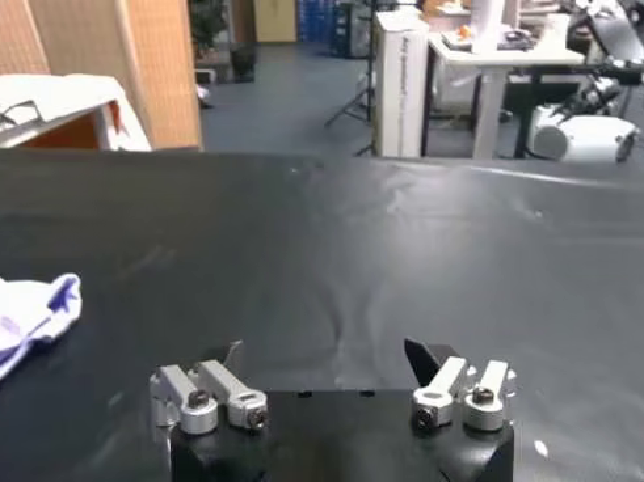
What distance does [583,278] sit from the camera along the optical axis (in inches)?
14.13

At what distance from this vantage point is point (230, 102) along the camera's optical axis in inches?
160.70

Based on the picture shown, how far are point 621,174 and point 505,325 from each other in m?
0.336

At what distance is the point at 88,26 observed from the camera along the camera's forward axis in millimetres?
1997

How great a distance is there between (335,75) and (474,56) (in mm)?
3959

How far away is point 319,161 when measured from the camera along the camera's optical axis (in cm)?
57.7

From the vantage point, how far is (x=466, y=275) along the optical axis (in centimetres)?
36.5

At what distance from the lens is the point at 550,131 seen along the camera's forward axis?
2470 mm

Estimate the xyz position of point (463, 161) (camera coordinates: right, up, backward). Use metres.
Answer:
(0.183, 0.102, -0.568)

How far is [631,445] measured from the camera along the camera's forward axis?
0.233 metres

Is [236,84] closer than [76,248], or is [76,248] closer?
[76,248]

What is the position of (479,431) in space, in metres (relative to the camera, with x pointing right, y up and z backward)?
(0.052, -0.064, -0.144)

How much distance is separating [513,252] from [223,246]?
0.874 ft

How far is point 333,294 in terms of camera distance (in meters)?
0.347

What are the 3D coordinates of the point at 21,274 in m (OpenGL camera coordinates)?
(-0.273, -0.030, -0.378)

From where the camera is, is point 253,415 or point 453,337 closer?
point 253,415

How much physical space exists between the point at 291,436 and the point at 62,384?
0.207 meters

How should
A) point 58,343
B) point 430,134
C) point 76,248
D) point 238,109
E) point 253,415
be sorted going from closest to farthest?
point 253,415 → point 58,343 → point 76,248 → point 430,134 → point 238,109

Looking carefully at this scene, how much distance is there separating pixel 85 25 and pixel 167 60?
0.448m

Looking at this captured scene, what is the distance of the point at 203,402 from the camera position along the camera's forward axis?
5.90 inches

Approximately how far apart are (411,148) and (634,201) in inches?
33.73

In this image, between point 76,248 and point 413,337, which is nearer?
point 413,337

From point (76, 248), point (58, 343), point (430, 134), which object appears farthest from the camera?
point (430, 134)
